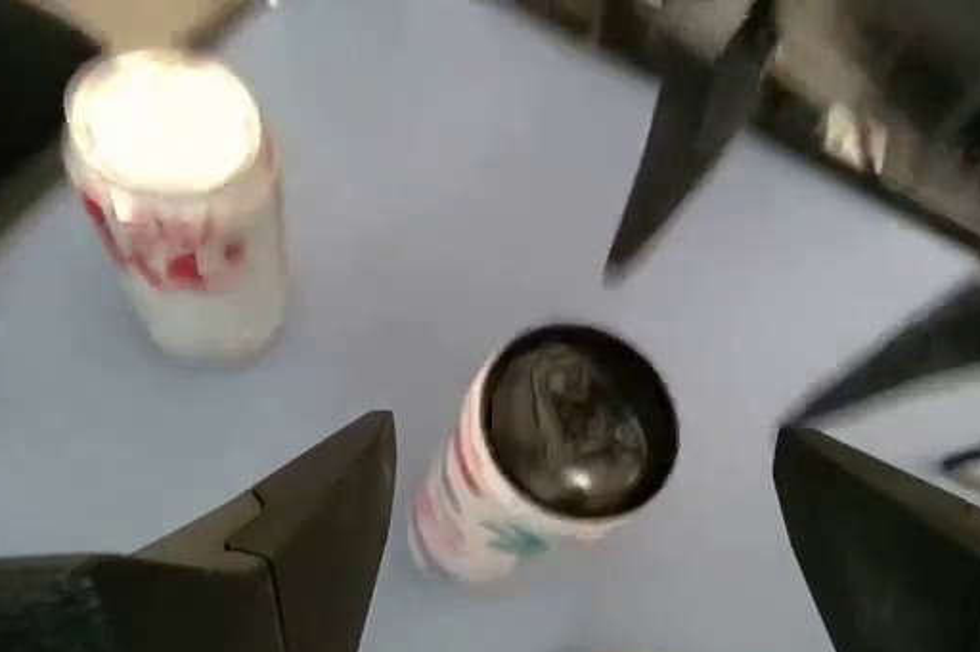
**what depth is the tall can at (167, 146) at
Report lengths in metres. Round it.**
0.20 metres

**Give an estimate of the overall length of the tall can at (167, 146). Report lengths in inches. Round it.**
5 inches

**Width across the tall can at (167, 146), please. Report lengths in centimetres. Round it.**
6 centimetres

